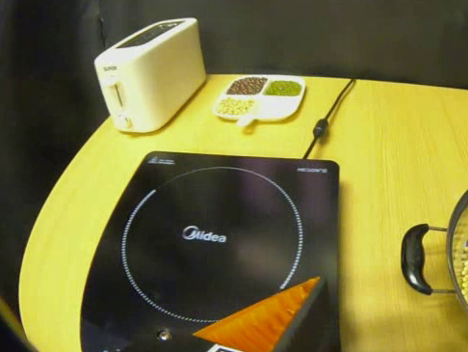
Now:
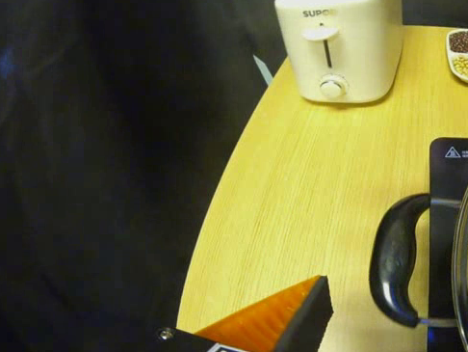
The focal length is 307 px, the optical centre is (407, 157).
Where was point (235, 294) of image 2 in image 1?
out of view
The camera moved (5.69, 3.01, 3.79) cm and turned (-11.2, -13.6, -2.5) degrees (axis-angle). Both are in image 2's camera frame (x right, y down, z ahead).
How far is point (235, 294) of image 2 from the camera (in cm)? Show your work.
Match in image 1: out of view, so can't triangulate
Depth by eye ~ 21.7 cm
